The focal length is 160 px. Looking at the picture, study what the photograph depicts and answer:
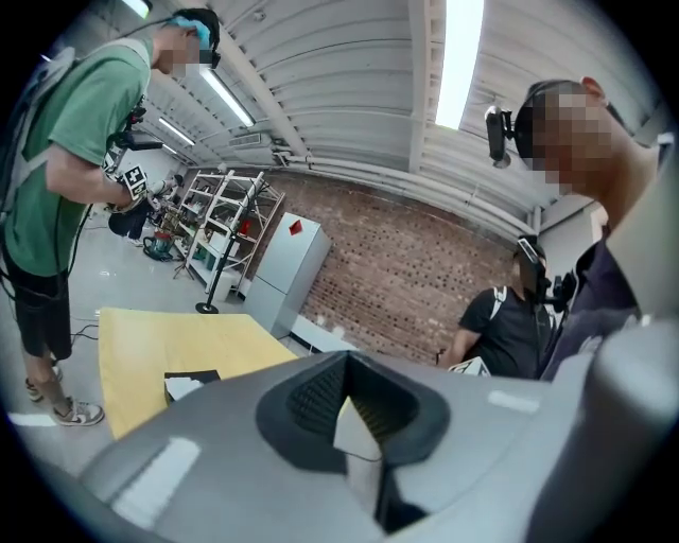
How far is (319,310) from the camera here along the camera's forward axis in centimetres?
213.9

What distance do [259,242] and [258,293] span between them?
4.069 ft

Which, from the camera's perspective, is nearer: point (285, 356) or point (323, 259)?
point (285, 356)

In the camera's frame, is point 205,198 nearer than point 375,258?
No

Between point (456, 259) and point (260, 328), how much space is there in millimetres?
2178

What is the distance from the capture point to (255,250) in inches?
97.99

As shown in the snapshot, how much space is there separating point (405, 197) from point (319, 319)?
2107 mm

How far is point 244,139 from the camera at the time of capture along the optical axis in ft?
7.405

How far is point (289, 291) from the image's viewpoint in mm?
1677

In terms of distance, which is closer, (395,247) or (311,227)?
(311,227)

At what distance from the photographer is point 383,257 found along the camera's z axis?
2036 mm

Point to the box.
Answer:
[191, 381]

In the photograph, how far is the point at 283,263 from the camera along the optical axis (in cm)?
170.1

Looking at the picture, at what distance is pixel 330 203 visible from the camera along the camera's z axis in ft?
7.804

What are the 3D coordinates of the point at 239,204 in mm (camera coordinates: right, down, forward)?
(-1528, -997, 1998)

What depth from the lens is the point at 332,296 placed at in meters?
2.128

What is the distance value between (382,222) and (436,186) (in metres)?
0.826

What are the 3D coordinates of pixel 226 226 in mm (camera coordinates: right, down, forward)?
(-1761, -688, 2046)
